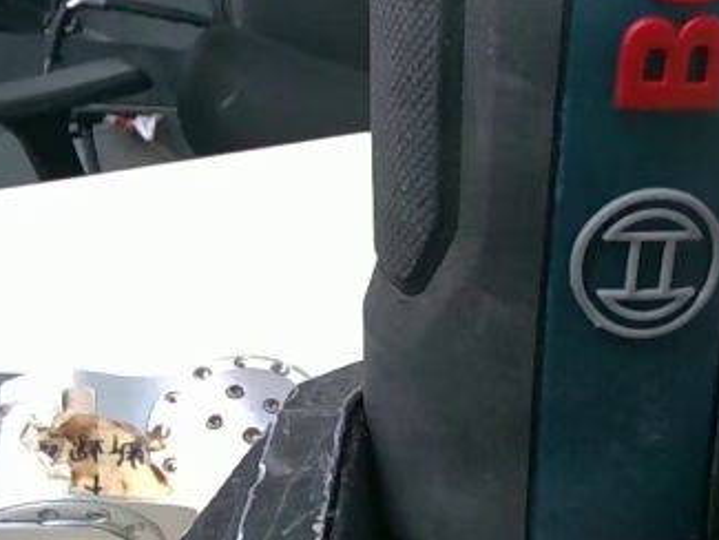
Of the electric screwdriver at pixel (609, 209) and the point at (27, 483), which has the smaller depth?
The electric screwdriver at pixel (609, 209), I think.
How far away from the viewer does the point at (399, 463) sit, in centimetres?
Somewhere near 7.6 centimetres.
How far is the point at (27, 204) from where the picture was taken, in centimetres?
It's 58.9 centimetres away.
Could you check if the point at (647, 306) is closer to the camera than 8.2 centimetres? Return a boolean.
True
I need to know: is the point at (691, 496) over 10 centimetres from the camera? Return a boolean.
False
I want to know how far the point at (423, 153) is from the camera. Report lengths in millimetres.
The camera is 66 millimetres from the point at (423, 153).
